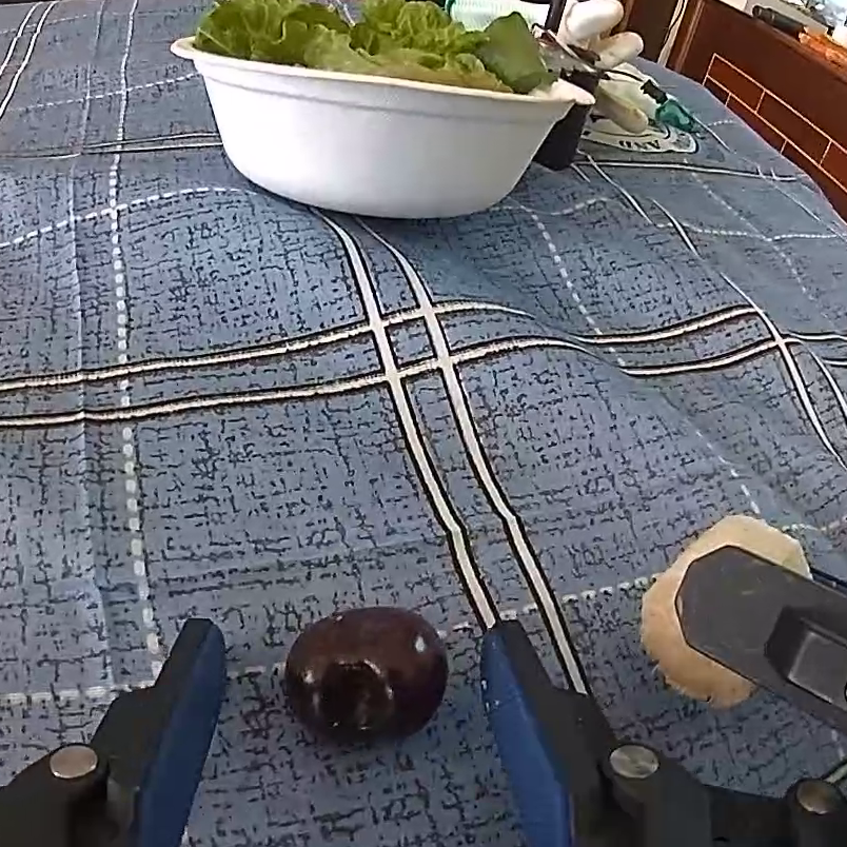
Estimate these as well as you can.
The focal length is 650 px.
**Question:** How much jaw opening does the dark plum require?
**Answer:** 29 mm

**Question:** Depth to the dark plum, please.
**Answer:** 107 mm

